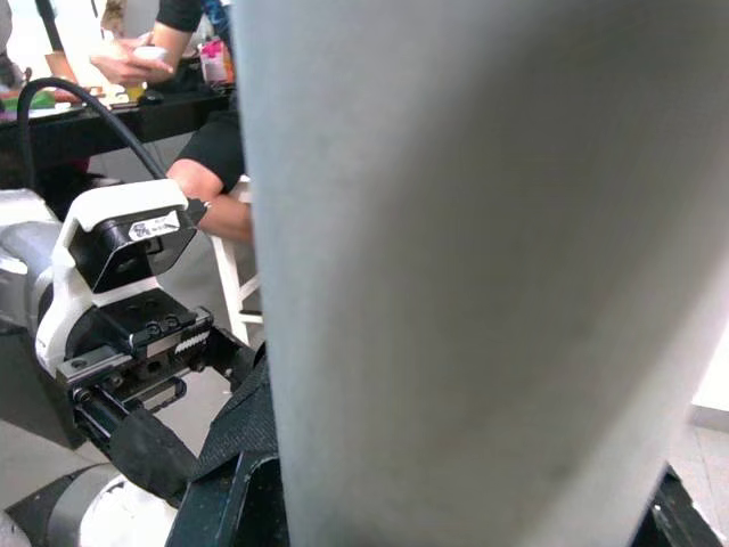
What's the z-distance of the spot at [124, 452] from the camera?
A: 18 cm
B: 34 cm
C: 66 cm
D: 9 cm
A: 18 cm
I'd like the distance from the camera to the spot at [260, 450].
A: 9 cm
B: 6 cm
B: 6 cm
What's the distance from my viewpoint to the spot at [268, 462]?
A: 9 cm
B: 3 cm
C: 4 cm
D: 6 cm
D: 6 cm
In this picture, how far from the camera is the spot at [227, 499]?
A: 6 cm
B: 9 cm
A: 6 cm
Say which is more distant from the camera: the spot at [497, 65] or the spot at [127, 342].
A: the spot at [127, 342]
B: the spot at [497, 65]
A: the spot at [127, 342]
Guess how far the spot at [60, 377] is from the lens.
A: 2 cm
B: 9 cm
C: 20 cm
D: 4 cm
C: 20 cm
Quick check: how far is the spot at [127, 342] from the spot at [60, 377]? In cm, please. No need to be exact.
3 cm.
